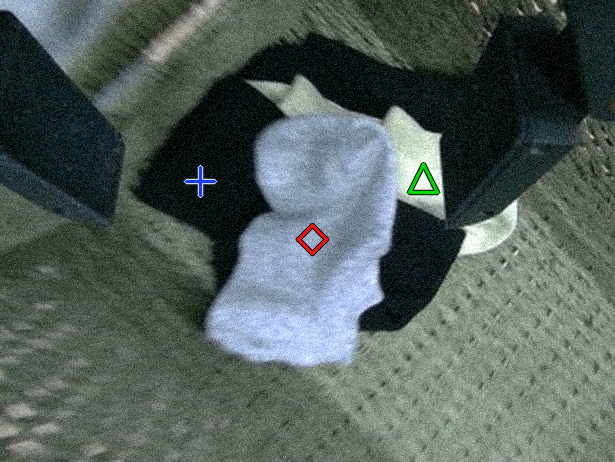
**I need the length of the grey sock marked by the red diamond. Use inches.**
approximately 4 inches

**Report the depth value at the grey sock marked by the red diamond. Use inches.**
approximately 7 inches

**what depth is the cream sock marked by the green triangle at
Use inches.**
approximately 8 inches

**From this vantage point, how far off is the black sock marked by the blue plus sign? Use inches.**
approximately 8 inches

